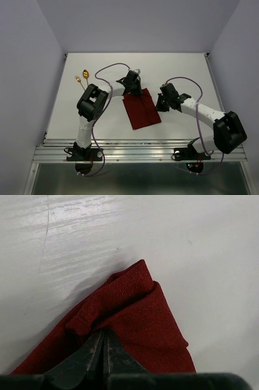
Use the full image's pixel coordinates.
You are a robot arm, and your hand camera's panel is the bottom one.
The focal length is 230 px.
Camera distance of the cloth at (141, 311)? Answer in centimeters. Looks like 15.6 cm.
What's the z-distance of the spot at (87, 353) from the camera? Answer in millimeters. 97 mm or so.
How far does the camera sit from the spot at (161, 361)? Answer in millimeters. The camera is 180 mm from the spot at (161, 361).
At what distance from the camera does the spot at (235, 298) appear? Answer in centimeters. The spot at (235, 298) sits about 22.7 cm away.
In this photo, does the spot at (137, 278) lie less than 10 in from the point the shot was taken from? yes
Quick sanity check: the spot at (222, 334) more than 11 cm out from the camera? yes
